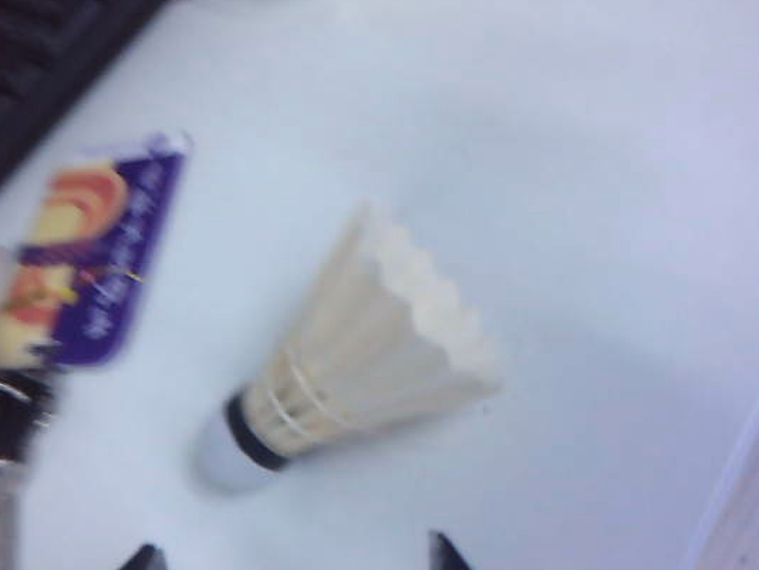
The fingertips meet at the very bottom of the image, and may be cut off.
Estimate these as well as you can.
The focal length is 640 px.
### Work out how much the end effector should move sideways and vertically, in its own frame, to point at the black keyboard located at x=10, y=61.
To center the black keyboard located at x=10, y=61 on the tool axis, the gripper moves 6.3 in to the left and 1.1 in up.

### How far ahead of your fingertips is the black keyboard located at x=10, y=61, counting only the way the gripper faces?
That'd be 10.2 in.

